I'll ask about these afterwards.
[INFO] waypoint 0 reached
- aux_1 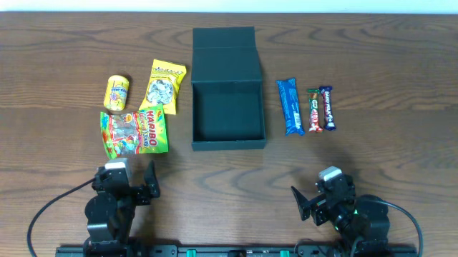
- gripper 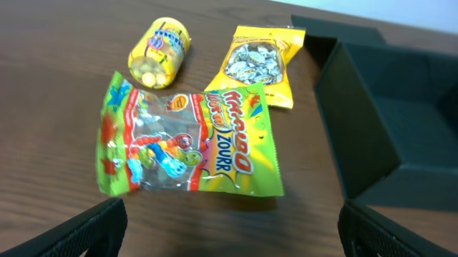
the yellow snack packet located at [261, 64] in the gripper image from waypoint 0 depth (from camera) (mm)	316
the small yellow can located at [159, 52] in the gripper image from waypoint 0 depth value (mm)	265
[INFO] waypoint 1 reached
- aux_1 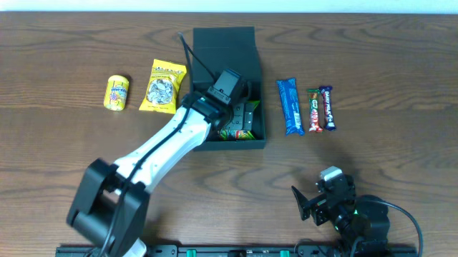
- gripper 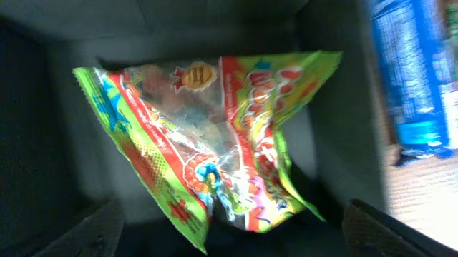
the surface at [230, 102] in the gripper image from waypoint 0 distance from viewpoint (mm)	269
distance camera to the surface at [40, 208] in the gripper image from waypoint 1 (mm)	134
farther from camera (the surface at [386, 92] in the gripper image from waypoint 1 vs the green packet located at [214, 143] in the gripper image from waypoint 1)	surface at [386, 92] in the gripper image from waypoint 1
